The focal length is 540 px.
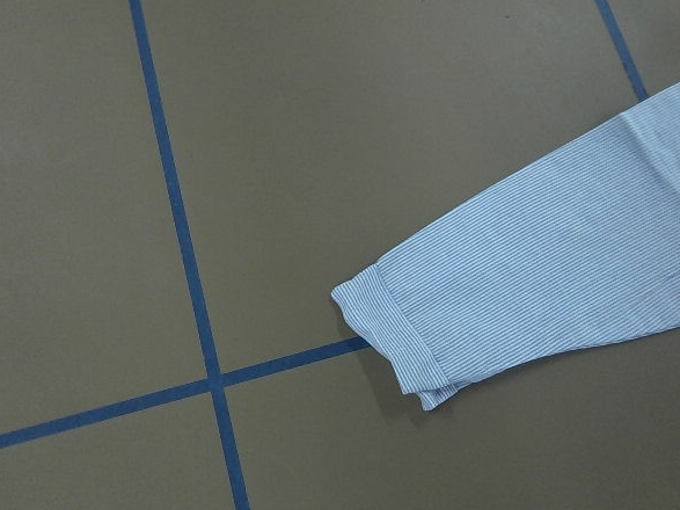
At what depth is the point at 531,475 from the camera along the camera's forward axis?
1.286ft

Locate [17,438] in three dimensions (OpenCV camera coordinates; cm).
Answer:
(-24.0, 13.7, 40.0)

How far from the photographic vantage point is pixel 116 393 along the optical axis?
40.8cm

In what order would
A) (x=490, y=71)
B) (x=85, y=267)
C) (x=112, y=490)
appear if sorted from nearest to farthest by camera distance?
(x=112, y=490) < (x=85, y=267) < (x=490, y=71)

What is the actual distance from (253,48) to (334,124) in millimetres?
101

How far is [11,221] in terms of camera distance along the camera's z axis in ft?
1.436

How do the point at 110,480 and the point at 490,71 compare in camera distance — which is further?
the point at 490,71

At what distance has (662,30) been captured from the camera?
47.0 cm

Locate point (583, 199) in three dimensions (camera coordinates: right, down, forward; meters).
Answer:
(0.197, -0.045, 0.436)

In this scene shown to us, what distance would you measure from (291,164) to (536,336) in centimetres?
23.8

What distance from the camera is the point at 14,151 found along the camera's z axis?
45.1cm

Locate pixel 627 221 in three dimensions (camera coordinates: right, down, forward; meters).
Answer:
(0.231, -0.027, 0.432)

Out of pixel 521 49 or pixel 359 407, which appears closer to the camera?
pixel 359 407

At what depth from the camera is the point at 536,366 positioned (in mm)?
409

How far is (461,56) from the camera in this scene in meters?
0.467

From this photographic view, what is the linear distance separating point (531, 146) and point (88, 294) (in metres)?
0.378

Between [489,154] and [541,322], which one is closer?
[541,322]

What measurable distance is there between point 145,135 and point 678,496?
0.498 meters

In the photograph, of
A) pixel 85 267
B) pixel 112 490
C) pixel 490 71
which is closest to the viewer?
pixel 112 490

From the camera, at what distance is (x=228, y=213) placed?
43.8cm

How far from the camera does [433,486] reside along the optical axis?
391 millimetres

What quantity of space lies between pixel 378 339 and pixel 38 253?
0.915ft

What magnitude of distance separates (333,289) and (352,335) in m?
0.039
